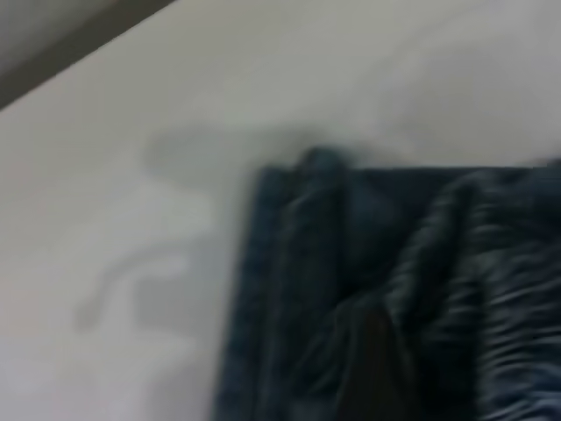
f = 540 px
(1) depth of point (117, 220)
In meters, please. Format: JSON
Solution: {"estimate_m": 0.265}
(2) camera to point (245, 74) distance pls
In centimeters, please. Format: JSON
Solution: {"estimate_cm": 27.5}
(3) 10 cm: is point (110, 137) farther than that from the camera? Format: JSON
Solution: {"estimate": true}
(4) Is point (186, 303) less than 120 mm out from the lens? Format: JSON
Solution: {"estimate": false}
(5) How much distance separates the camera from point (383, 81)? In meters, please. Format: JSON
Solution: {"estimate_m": 0.278}
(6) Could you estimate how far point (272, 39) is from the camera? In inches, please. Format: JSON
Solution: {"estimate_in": 10.9}
